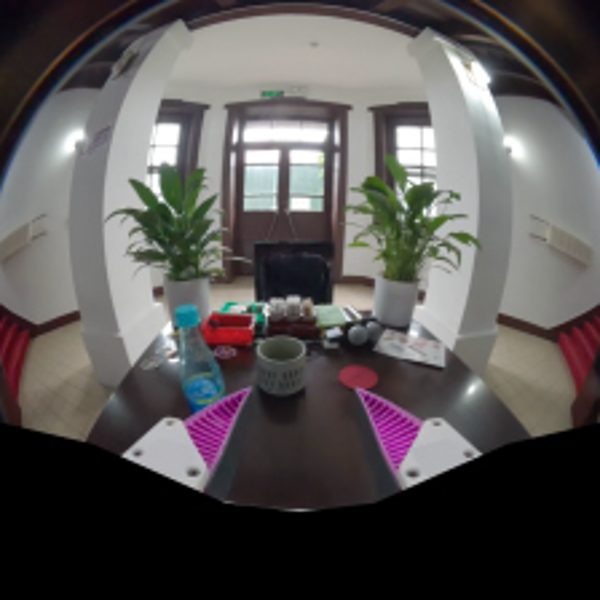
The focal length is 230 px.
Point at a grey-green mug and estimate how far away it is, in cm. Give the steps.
Pixel: (282, 365)
Edges: (258, 365), (304, 365)
Apparent span = 304 − 258 = 46 px
True span ≈ 8.5 cm
Depth = focal length × true span / apparent span = 230 × 8.5 / 46 = 42.5 cm
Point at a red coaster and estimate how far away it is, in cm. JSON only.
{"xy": [360, 379], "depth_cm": 49.2}
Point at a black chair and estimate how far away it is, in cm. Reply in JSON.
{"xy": [293, 271], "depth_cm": 115.0}
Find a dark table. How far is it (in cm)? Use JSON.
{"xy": [295, 443], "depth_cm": 33.6}
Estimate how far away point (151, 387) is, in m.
0.427
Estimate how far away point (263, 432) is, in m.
0.356
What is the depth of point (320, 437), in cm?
34.6
